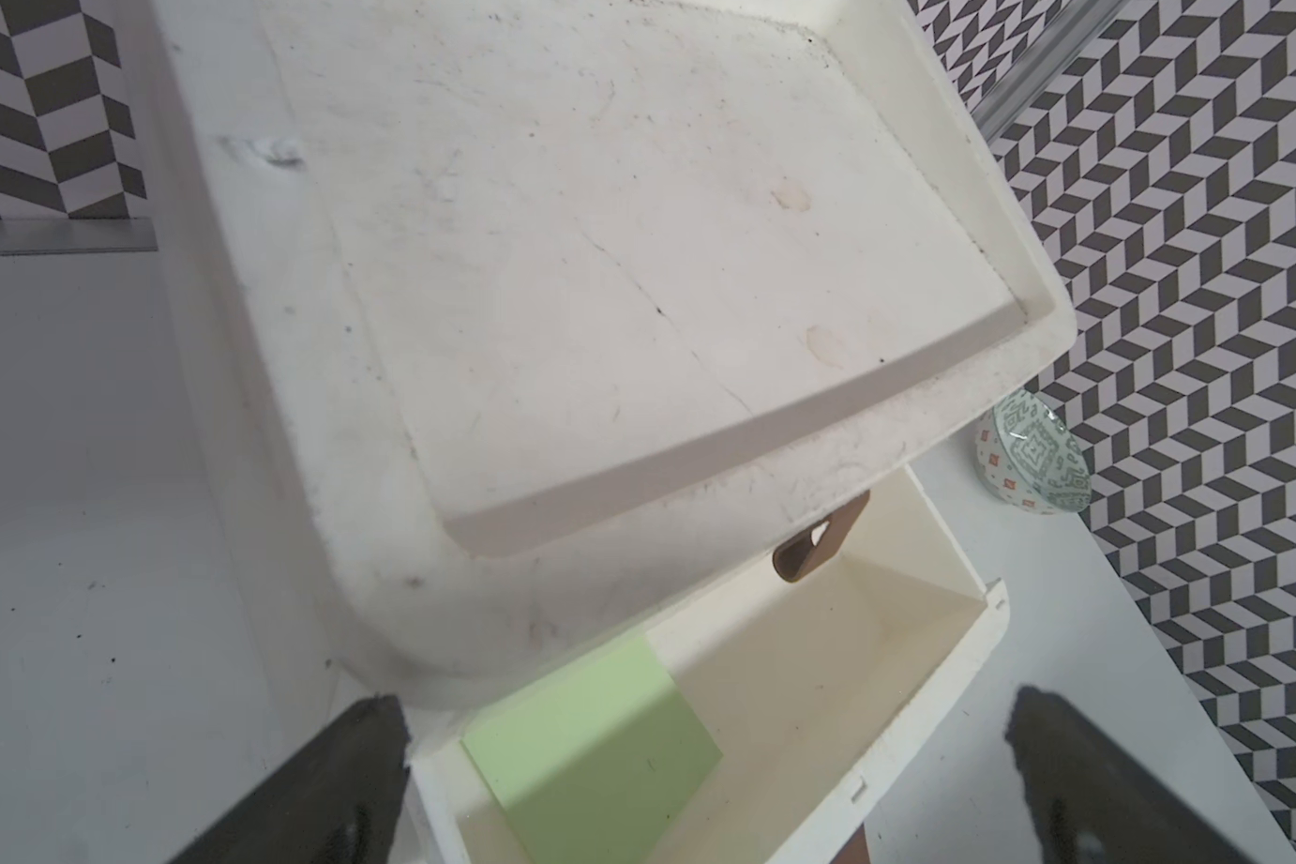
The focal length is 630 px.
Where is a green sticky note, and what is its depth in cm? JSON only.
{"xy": [592, 751], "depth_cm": 23.9}
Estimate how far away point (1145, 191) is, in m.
0.616
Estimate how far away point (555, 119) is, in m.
0.174
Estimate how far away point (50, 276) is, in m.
0.319
